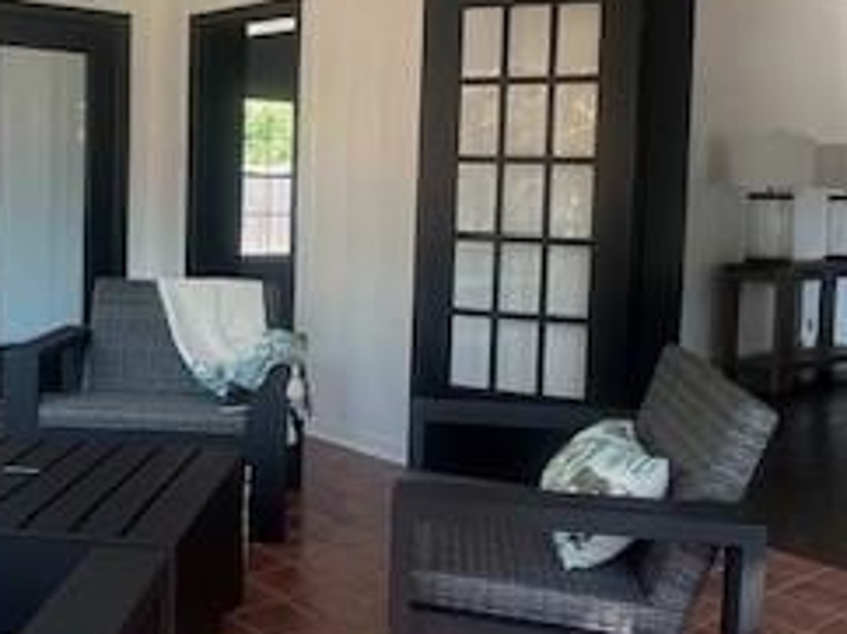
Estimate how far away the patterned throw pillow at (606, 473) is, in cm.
227.5
